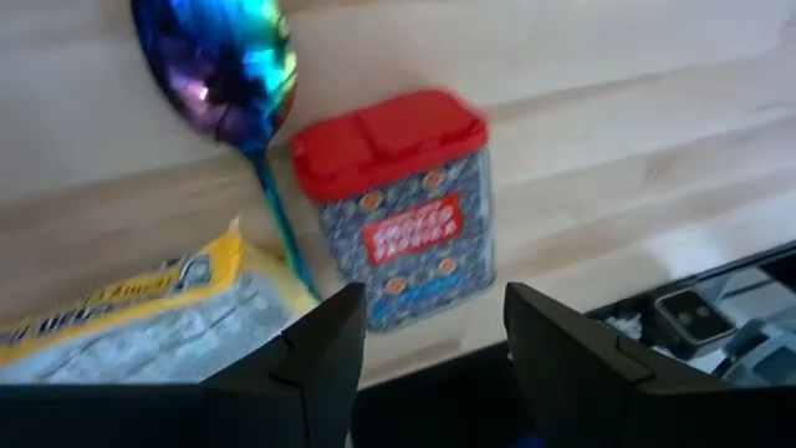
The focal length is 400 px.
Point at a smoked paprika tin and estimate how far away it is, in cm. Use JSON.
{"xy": [391, 161], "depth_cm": 12.7}
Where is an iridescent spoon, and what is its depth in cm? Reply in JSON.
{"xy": [219, 55], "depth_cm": 11.9}
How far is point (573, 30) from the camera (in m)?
0.17
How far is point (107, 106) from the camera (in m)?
0.13
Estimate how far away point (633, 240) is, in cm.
27.8
